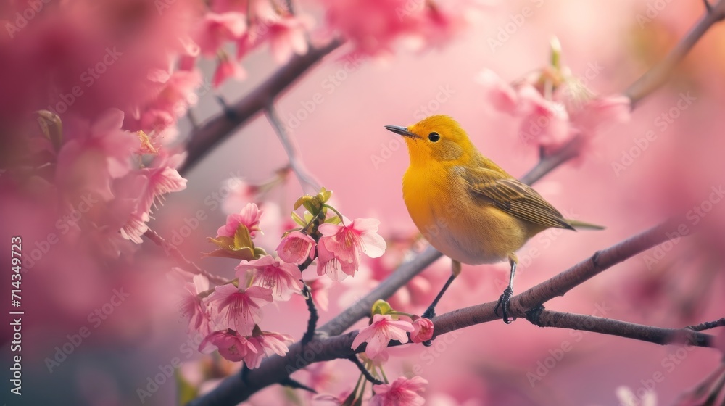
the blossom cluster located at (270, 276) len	3.5 inches
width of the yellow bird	2.1 inches
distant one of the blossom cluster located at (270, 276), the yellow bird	the yellow bird
